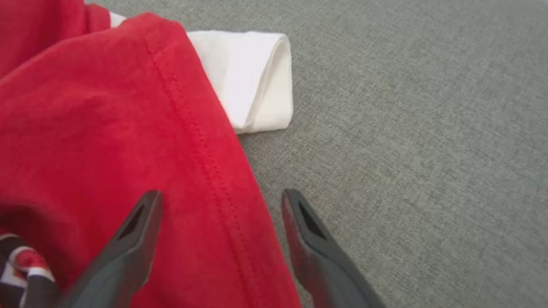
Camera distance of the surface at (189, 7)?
5.8 in

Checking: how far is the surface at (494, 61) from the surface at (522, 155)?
2.0 in

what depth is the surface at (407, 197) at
4.8 in

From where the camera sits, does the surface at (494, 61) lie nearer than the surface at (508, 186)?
no

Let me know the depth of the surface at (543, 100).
6.2 in

